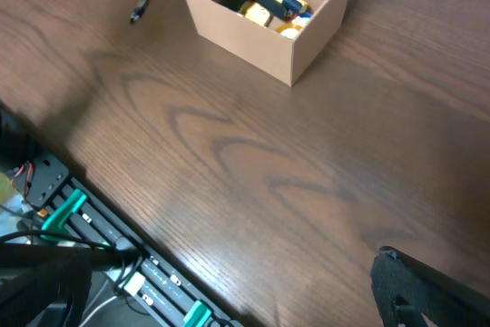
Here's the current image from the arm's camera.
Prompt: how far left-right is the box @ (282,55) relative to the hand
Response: Right 0.071 m.

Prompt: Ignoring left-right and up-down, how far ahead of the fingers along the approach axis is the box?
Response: 0.342 m.

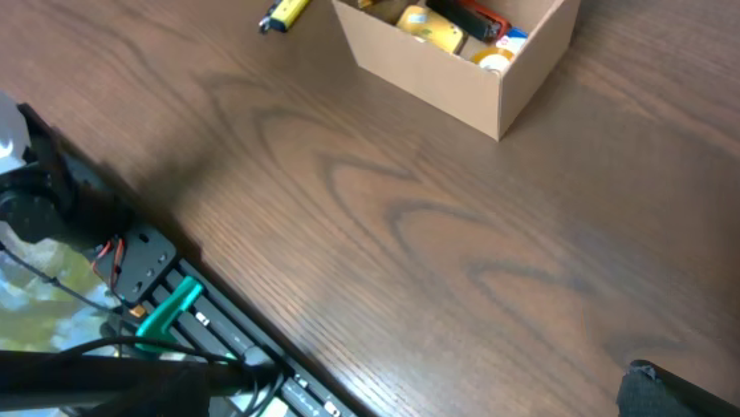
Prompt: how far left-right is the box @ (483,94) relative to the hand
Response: Right 0.067 m.

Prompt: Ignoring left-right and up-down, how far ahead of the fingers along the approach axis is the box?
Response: 0.341 m.

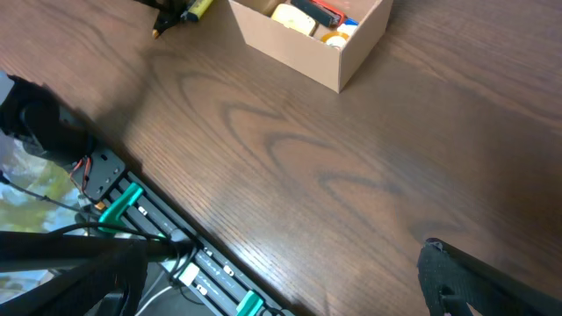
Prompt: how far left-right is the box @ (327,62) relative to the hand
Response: Right 0.065 m.

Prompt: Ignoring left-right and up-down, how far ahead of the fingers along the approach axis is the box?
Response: 0.344 m.

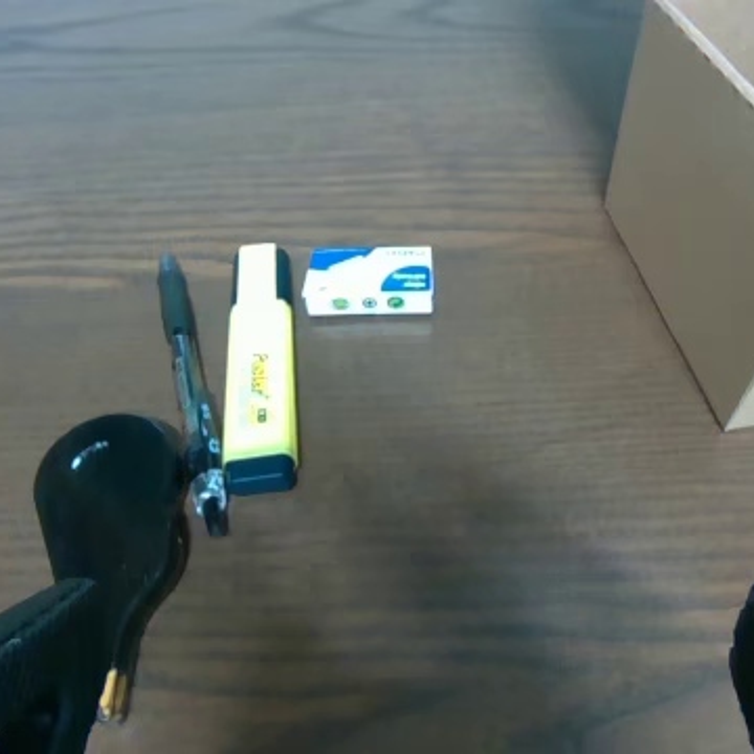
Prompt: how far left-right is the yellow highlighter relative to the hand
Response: Left 0.058 m.

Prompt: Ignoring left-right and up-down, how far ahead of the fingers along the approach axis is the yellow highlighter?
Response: 0.155 m.

